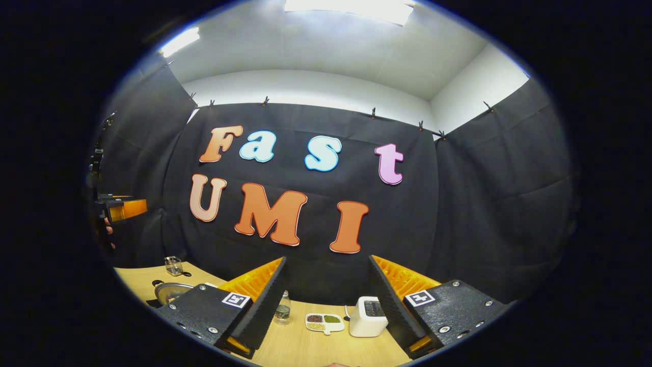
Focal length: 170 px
Prompt: Let me know the depth of the point at (399, 113). Measure in metres. Number only.
Response: 1.249

Prompt: Let me know the depth of the point at (326, 294). Measure in metres. Number only.
Response: 0.697

Prompt: Let me know the depth of the point at (252, 124). Measure in metres. Number only.
Response: 0.835

